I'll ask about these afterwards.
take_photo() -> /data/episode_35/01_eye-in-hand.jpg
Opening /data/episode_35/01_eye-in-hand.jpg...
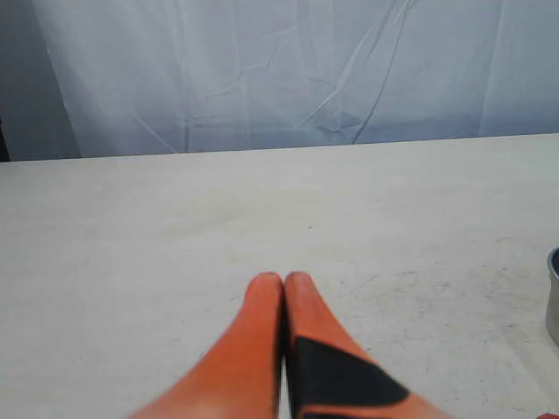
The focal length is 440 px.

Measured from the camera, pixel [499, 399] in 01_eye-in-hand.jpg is 31.1 cm away.
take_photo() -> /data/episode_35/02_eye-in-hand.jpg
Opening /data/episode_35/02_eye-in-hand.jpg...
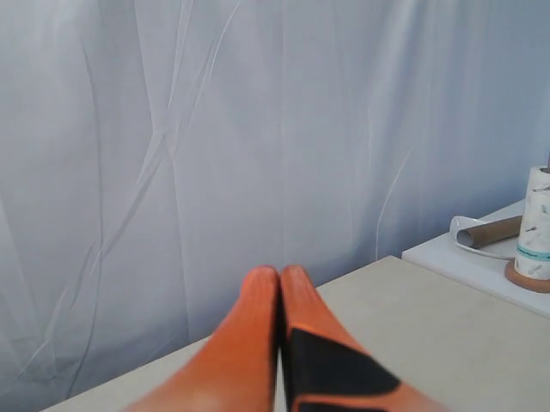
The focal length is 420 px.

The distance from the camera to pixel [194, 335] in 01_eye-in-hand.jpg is 37.1 cm.
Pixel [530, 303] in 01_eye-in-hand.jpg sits 39.0 cm from the camera.
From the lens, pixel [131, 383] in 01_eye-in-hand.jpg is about 33.5 cm away.
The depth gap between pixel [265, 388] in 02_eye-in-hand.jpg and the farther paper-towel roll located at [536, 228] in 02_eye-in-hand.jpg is 80.6 cm.
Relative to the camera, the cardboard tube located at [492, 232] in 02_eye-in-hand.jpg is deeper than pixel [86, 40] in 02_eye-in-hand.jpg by 46.1 cm.
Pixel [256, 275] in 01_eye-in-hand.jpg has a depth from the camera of 42.9 cm.
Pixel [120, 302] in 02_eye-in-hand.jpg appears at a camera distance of 76.1 cm.
